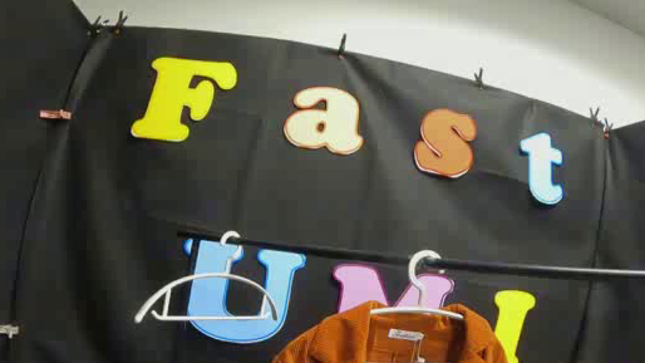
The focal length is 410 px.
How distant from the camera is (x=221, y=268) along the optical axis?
39.63 inches

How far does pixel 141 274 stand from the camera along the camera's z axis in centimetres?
100.1

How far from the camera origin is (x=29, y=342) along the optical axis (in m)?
0.85

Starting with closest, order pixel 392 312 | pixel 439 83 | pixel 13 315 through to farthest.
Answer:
1. pixel 392 312
2. pixel 13 315
3. pixel 439 83

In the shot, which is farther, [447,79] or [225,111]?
[447,79]

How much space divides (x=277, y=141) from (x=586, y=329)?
4.001ft

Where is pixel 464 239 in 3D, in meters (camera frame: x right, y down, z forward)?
(0.422, 0.185, 1.117)

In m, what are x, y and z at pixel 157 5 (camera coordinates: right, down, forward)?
(-0.841, -1.083, 1.813)

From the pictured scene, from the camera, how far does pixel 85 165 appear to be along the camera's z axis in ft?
3.41

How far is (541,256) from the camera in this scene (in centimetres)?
105.0

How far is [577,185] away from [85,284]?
1.55 metres

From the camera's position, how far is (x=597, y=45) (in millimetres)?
1817

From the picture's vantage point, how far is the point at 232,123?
1.15 metres

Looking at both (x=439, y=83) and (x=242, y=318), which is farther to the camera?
(x=439, y=83)

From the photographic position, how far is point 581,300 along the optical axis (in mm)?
1072

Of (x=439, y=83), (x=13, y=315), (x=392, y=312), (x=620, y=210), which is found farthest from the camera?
(x=439, y=83)

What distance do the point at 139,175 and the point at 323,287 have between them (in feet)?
2.07

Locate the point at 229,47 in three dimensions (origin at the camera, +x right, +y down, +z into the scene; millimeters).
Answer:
(-303, -518, 1253)

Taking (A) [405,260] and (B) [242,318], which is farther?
(B) [242,318]

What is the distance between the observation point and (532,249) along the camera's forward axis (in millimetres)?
1069

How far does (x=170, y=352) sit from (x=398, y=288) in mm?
664

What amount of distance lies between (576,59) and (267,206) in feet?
6.16

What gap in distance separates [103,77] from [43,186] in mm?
454
